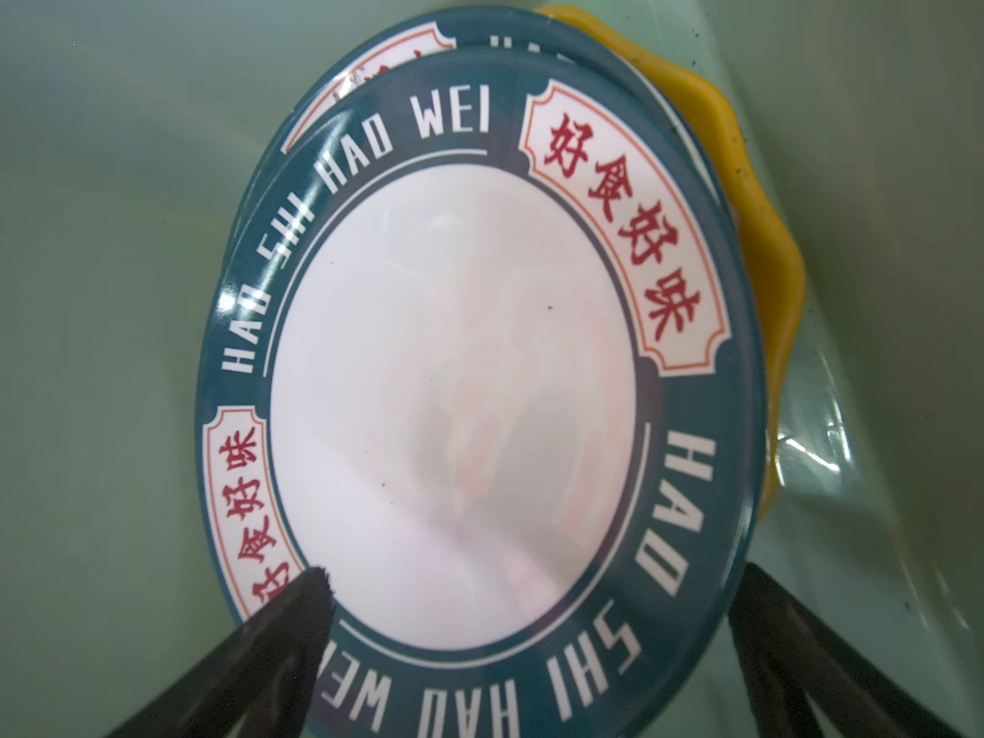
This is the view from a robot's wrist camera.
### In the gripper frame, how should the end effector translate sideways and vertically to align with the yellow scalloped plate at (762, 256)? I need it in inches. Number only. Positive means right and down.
[+2.3, -2.4]

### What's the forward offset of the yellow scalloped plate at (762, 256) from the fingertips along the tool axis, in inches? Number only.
1.5

